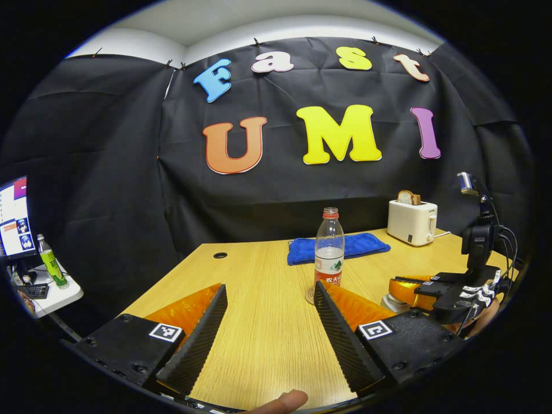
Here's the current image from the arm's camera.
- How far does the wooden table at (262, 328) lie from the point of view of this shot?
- Estimated at 26.1 cm.
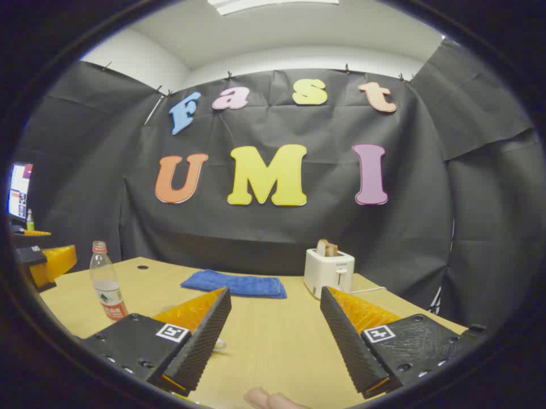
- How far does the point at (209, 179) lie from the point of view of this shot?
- Estimated at 87.6 cm.
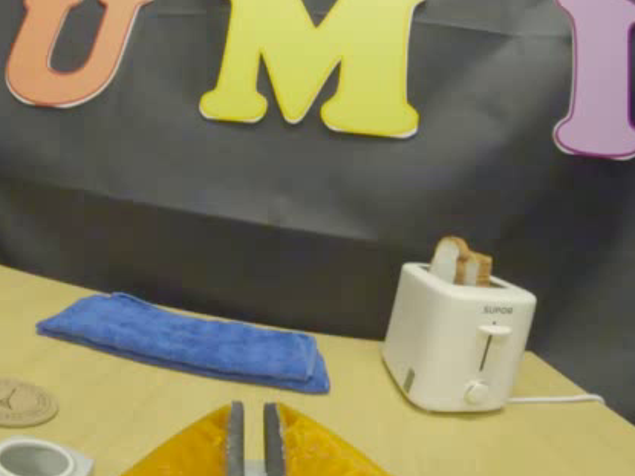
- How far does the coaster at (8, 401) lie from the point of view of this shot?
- Estimated at 37.9 cm.
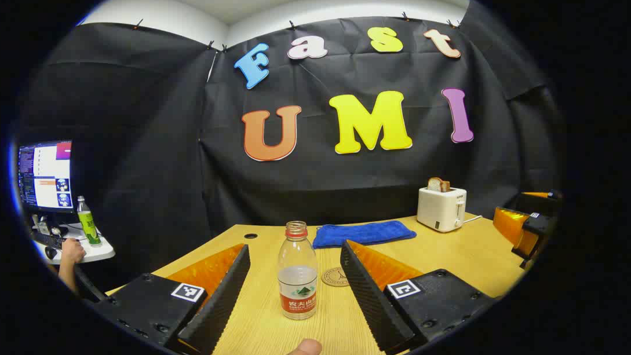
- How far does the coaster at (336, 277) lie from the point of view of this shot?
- Estimated at 36.8 cm.
